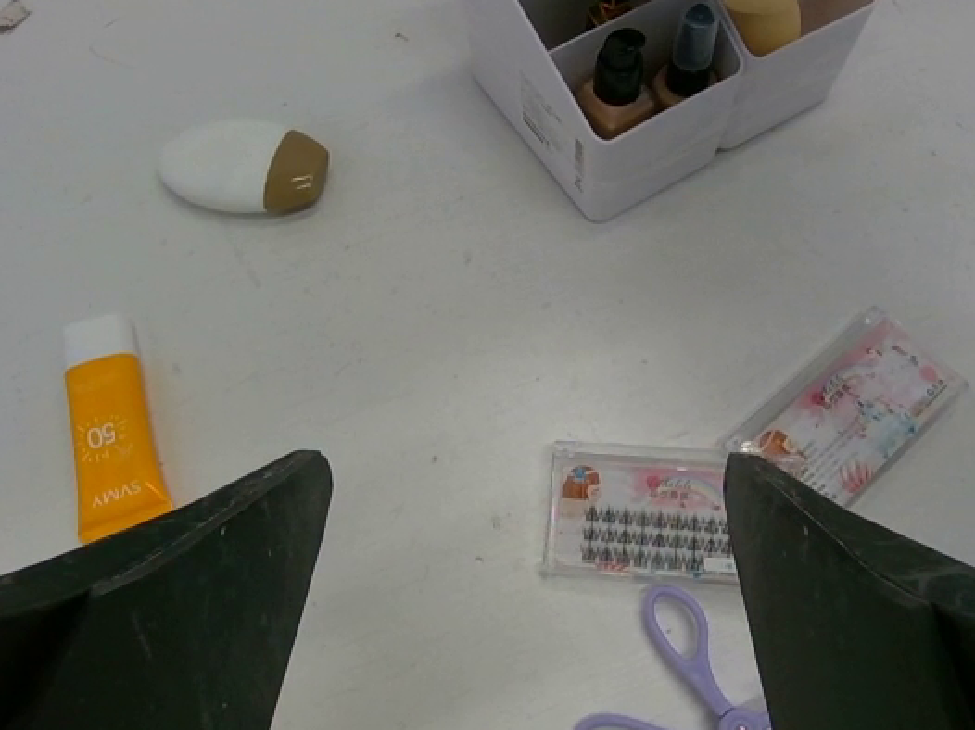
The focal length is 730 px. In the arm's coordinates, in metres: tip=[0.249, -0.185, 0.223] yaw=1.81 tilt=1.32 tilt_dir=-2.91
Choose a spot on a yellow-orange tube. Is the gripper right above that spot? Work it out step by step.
Yellow-orange tube: pixel (112, 456)
Spot straight below the gripper: (527, 612)
Offset right in the image ≈ -0.202 m
Offset up in the image ≈ 0.069 m
Image right, in the arm's axes = (cos(yaw), sin(yaw)) = (cos(1.81), sin(1.81)) = (-0.237, 0.972)
Image up, in the arm's axes = (-sin(yaw), cos(yaw)) = (-0.972, -0.237)
Move = offset right × image right + offset up × image up = -0.202 × (-0.237, 0.972) + 0.069 × (-0.972, -0.237) = (-0.019, -0.213) m
Target = tip + move = (0.249, -0.185) + (-0.019, -0.213) = (0.230, -0.398) m
Distance to move = √((-0.019)² + (-0.213)²) = 0.214 m
Lined up (within 0.02 m)? 0.214 ≥ 0.02, so no
